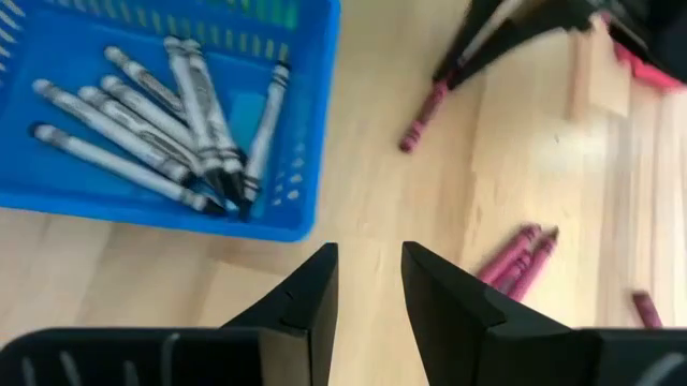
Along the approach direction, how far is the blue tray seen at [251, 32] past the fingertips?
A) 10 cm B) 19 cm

A) 10 cm

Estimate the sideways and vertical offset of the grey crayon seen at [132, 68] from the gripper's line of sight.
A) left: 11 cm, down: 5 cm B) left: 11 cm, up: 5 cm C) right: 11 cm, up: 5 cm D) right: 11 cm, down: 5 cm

B) left: 11 cm, up: 5 cm

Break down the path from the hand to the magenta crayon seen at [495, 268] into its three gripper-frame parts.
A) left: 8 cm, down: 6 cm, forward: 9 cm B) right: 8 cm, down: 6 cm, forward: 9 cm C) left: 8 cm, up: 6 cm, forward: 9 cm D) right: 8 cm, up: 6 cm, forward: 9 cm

B) right: 8 cm, down: 6 cm, forward: 9 cm

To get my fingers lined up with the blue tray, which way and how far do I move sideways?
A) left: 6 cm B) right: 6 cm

A) left: 6 cm

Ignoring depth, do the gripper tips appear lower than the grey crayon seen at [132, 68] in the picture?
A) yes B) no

A) yes

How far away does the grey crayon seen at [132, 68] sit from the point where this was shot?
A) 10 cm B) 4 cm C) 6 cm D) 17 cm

D) 17 cm

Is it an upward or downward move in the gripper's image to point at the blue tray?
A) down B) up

B) up

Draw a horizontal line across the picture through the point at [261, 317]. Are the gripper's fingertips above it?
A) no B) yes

B) yes

